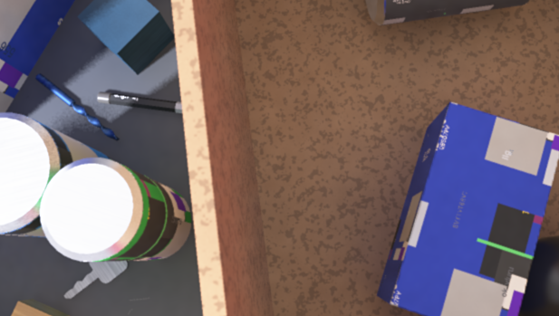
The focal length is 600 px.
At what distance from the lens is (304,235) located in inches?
16.83

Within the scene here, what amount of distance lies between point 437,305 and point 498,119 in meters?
0.115

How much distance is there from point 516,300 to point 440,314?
0.142 ft

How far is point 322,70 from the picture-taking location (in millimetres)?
446

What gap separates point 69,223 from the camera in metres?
0.305

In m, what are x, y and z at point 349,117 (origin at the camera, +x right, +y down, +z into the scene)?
(0.051, -0.030, 0.439)

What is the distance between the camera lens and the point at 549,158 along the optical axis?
1.153ft

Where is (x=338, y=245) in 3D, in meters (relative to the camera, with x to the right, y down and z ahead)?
(0.041, 0.062, 0.425)

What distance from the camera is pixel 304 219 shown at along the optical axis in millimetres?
429

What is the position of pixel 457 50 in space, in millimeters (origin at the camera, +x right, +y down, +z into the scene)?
(132, -80, 443)

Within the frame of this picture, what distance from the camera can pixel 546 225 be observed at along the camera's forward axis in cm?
42.0

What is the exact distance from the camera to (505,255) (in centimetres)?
34.4

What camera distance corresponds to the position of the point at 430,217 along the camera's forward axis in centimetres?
35.0

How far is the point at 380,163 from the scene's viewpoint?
433mm
